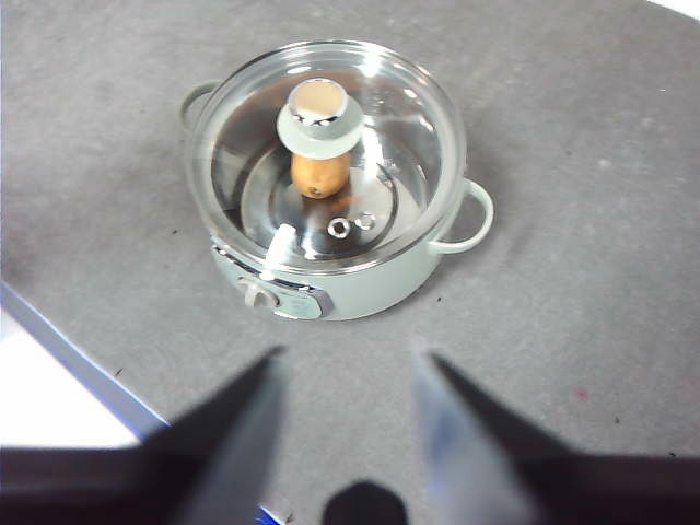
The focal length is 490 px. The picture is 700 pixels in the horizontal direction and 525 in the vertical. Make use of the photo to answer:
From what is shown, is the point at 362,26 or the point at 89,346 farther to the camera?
the point at 362,26

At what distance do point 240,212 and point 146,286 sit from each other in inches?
5.37

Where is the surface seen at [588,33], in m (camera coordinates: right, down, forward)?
(0.301, -0.298, 0.648)

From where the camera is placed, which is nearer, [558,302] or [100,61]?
[558,302]

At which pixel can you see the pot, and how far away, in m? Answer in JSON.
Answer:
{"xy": [350, 289], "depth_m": 0.408}

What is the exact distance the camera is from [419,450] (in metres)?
0.454

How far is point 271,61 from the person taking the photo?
1.494ft

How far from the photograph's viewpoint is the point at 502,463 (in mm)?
78

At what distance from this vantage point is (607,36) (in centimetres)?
64.5

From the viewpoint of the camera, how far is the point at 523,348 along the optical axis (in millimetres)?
488

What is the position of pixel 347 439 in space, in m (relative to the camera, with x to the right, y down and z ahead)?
(-0.011, 0.166, 0.459)

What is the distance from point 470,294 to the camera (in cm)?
51.2

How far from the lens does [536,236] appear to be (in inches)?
21.08

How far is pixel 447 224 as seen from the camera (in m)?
0.416

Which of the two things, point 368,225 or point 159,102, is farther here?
point 159,102

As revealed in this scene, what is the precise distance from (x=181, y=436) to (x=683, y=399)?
517mm

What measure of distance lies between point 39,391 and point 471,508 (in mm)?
526

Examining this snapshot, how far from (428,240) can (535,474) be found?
34.1 centimetres
